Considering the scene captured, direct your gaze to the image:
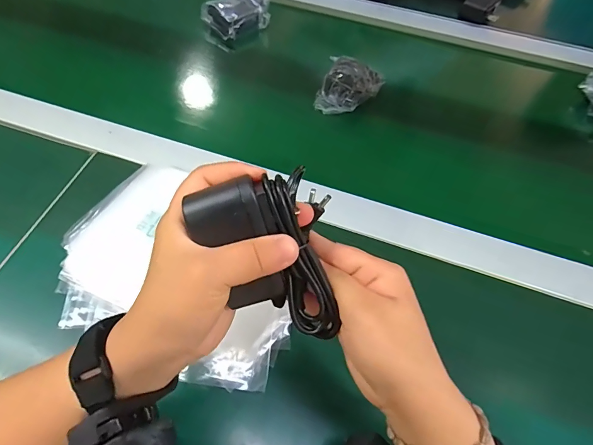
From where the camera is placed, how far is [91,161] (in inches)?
17.72

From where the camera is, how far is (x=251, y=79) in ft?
4.222

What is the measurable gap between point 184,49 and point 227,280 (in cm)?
144.5

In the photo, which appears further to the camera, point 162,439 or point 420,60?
point 420,60

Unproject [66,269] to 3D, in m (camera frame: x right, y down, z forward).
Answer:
(-0.233, 0.047, 0.365)

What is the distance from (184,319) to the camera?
19.3 centimetres

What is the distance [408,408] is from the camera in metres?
0.212

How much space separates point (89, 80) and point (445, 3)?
1.280 m

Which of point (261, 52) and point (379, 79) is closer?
point (379, 79)

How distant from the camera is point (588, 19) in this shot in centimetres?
103.3

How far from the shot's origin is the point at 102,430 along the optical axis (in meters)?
0.186

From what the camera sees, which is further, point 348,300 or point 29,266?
point 29,266

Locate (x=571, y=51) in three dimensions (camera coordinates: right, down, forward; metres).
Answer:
(0.444, -0.279, 0.659)

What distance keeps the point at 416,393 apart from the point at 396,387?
0.036 ft

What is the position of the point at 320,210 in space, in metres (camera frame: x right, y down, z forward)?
(0.014, -0.008, 0.236)

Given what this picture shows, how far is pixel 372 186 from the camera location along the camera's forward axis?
845mm

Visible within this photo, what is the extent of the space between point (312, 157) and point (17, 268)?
635 millimetres

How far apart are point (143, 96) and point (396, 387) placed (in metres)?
1.601

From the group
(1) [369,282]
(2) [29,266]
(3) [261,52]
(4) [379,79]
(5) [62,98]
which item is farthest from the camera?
(5) [62,98]

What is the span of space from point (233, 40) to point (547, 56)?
0.528 metres

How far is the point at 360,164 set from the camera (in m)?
0.853

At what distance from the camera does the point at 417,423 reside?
8.46 inches

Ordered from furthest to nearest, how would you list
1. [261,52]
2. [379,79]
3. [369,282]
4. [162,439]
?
[261,52] > [379,79] > [369,282] > [162,439]
